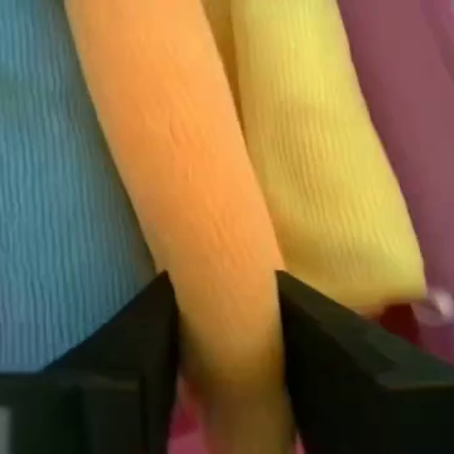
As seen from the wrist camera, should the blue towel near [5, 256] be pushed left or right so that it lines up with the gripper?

Right.

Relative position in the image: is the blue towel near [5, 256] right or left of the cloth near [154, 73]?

Left.

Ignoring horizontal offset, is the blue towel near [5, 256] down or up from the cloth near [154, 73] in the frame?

Down.

